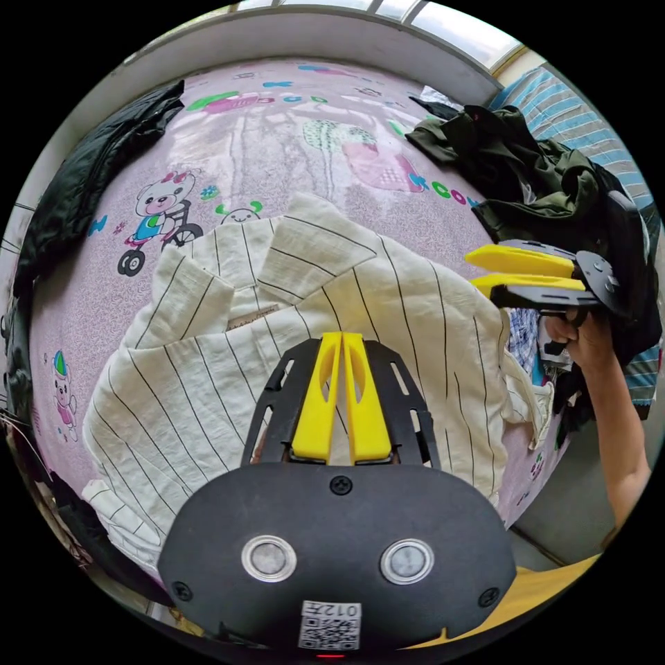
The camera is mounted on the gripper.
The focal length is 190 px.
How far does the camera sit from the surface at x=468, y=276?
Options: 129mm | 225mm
225mm

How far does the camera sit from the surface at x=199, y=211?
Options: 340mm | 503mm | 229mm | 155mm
155mm

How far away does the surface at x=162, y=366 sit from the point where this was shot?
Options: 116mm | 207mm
116mm

